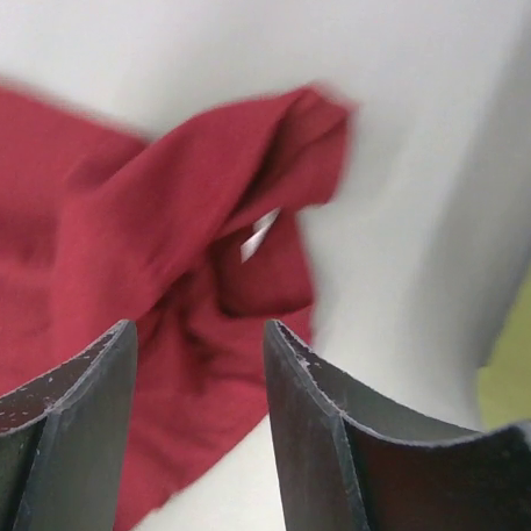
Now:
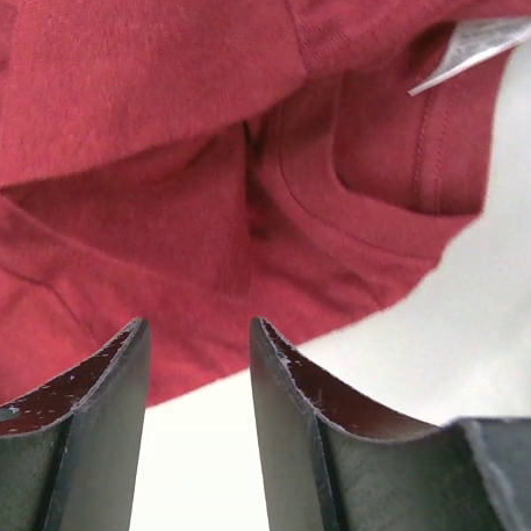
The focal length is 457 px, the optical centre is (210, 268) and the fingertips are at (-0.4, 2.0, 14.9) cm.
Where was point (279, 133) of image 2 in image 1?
[191, 299]
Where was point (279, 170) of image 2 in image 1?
[198, 320]
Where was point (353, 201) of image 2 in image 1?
[246, 322]
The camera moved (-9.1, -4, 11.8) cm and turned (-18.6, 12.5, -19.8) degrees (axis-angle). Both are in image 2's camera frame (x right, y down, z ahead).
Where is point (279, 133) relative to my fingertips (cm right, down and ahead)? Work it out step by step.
In image 1: (191, 299)
Lens distortion: small
Without the rotation = (191, 299) rotated by (18.6, -12.5, 19.8) degrees = (104, 122)
Disparity in x = 104 − 279 = -175 px
Pixels from centre = 104 − 210 = -106 px
Depth = (focal length × move right − pixels from centre × move ahead) / disparity = (457 × (-9.1) − (-106) × 11.8) / (-175) = (-4158.7 − (-1250.8)) / (-175) = -2907.9 / (-175) = 16.6 cm
Right of the camera = (x − centre x) × depth / focal length = (279 − 210) × 16.6 / 457 = 2.5 cm
Down from the camera = (y − centre y) × depth / focal length = (133 − 268) × 16.6 / 457 = -4.9 cm
From the fingertips = (right, down, depth) − fingertips = (2.5, -4.9, 16.6) − (-0.4, 2.0, 14.9) = (2.9, -6.9, 1.7) cm
Is that point where the fingertips would close? no
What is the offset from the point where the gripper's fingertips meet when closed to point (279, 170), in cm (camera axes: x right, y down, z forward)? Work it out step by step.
In image 1: (198, 320)
Lens distortion: small
Without the rotation = (198, 320) rotated by (18.6, -12.5, 19.8) degrees = (104, 146)
Disparity in x = 104 − 279 = -175 px
Pixels from centre = 104 − 210 = -106 px
Depth = (focal length × move right − pixels from centre × move ahead) / disparity = (457 × (-9.1) − (-106) × 11.8) / (-175) = (-4158.7 − (-1250.8)) / (-175) = -2907.9 / (-175) = 16.6 cm
Right of the camera = (x − centre x) × depth / focal length = (279 − 210) × 16.6 / 457 = 2.5 cm
Down from the camera = (y − centre y) × depth / focal length = (170 − 268) × 16.6 / 457 = -3.6 cm
From the fingertips = (right, down, depth) − fingertips = (2.5, -3.6, 16.6) − (-0.4, 2.0, 14.9) = (2.9, -5.6, 1.7) cm
Is that point where the fingertips would close? no
